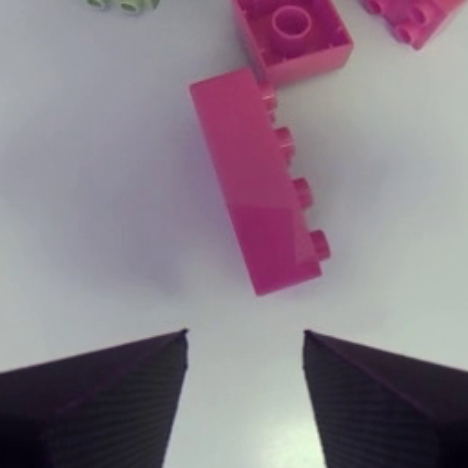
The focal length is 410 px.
Could you tell me the width of the long red plastic brick located at x=253, y=147?

About 1.9 centimetres.

Tell me how long the long red plastic brick located at x=253, y=147 is, end to end.

I'd put the long red plastic brick located at x=253, y=147 at 6.3 centimetres.

What's the distance from my viewpoint to the long red plastic brick located at x=253, y=147?

11.2 centimetres, roughly.

